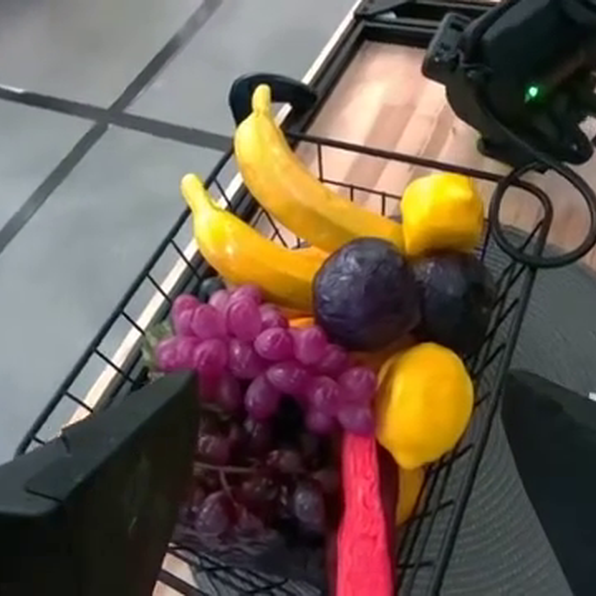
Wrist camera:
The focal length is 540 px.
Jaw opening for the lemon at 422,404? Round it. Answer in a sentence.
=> The lemon at 422,404 is approximately 5cm in width.
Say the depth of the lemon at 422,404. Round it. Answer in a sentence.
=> From the viewpoint of this photo, the lemon at 422,404 is 27cm away.
